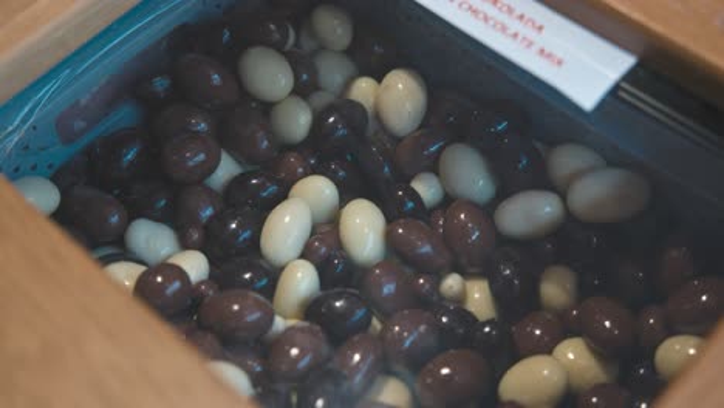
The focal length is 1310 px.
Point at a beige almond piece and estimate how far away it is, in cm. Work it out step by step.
Pixel: (529, 215)
Opposite edges: (495, 221), (565, 207)
Size in the image = sqrt((565 - 495)**2 + (221 - 207)**2) = 71 px
True size ~ 2.5 cm
Distance = focal length * true size / size in the image = 1310 * 2.5 / 71 = 46.1 cm
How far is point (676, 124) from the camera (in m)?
0.416
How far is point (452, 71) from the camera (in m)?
0.478
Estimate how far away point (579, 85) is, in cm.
41.1
